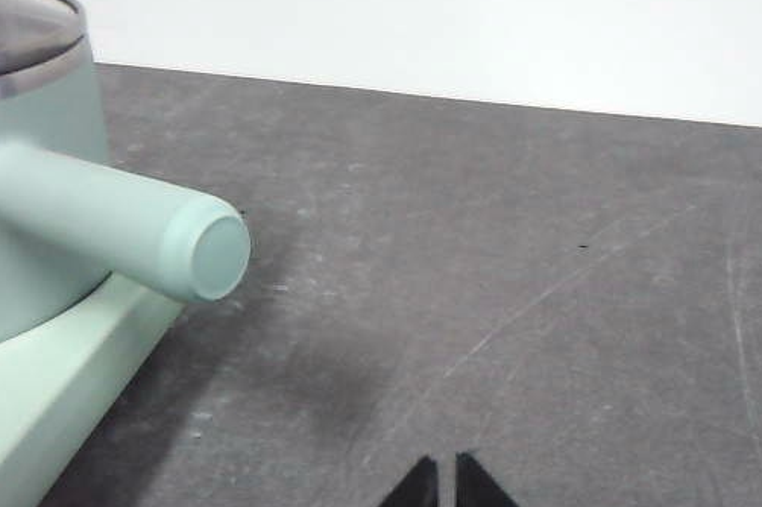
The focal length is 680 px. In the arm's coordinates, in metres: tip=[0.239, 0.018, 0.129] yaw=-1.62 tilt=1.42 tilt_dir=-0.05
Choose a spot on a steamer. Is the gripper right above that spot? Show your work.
Steamer: at (12, 211)
Where the gripper would land: below the image
Offset right in the image ≈ -0.131 m
Offset up in the image ≈ 0.105 m
Image right, in the arm's axes = (cos(yaw), sin(yaw)) = (cos(-1.62), sin(-1.62)) = (-0.049, -0.999)
Image up, in the arm's axes = (-sin(yaw), cos(yaw)) = (0.999, -0.049)
Move = offset right × image right + offset up × image up = -0.131 × (-0.049, -0.999) + 0.105 × (0.999, -0.049) = (0.111, 0.126) m
Target = tip + move = (0.239, 0.018) + (0.111, 0.126) = (0.350, 0.144) m
Distance to move = √(0.111² + 0.126²) = 0.168 m
Lined up (within 0.02 m)? 0.168 ≥ 0.02, so no
